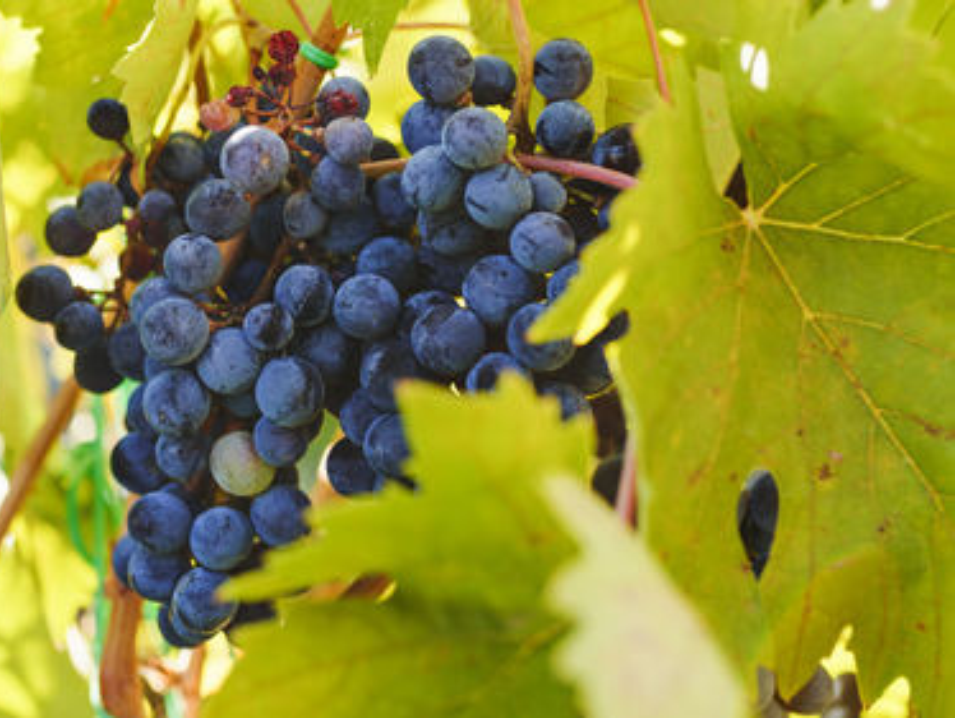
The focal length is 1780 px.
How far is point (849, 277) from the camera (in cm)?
34.4
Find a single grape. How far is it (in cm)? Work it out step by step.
Pixel: (499, 290)
Edge pixels: (463, 297), (540, 279)
Apparent size = √((540 - 463)² + (297 - 279)²) = 79 px
Physical size ≈ 1.5 cm
Distance from the camera = focal length × physical size / apparent size = 1780 × 1.5 / 79 = 33.8 cm
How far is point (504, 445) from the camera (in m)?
0.275
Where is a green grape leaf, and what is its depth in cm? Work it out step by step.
Pixel: (437, 576)
Edge pixels: (300, 714), (570, 422)
Apparent size = √((570 - 300)² + (714 - 422)²) = 398 px
Physical size ≈ 6.7 cm
Distance from the camera = focal length × physical size / apparent size = 1780 × 6.7 / 398 = 30.0 cm
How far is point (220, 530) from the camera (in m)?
0.357
